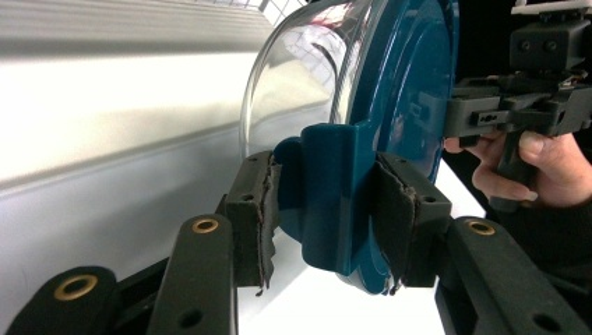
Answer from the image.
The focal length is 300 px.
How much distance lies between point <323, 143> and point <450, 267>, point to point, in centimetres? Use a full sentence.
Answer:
The actual distance between point <323, 143> and point <450, 267> is close to 4.8 centimetres.
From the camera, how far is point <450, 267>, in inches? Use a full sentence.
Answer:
The distance between the lens and point <450, 267> is 2.8 inches.
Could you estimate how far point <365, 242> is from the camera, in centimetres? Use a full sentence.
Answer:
From the lens, point <365, 242> is about 11.2 centimetres away.
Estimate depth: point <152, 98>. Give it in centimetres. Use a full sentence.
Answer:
The camera is separated from point <152, 98> by 22.3 centimetres.
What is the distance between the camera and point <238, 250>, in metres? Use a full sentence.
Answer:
From the lens, point <238, 250> is about 0.077 metres away.
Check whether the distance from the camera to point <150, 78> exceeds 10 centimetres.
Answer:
Yes
